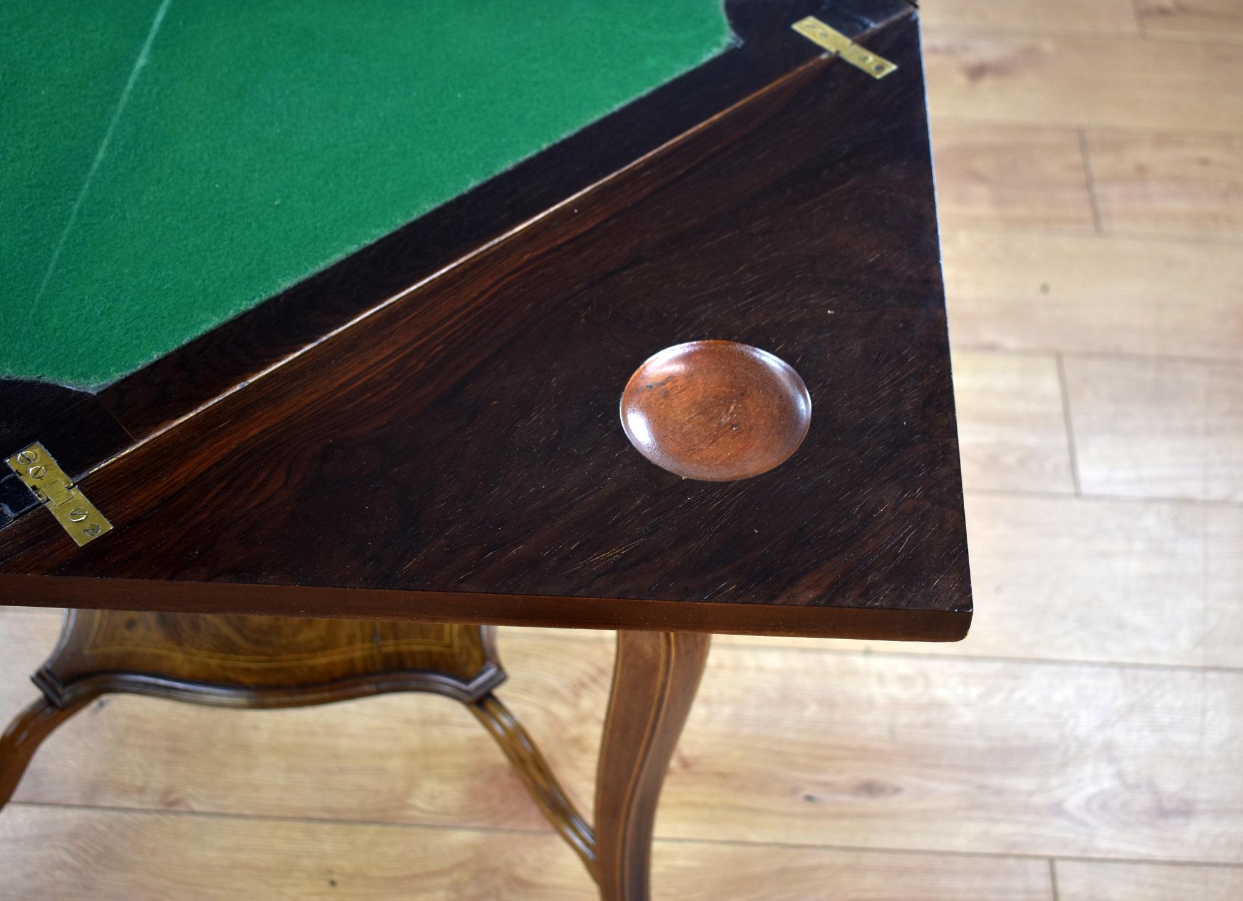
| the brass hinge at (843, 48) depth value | 0.95 m |
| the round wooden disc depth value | 0.80 m |
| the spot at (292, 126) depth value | 0.91 m |
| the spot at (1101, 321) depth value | 1.36 m |
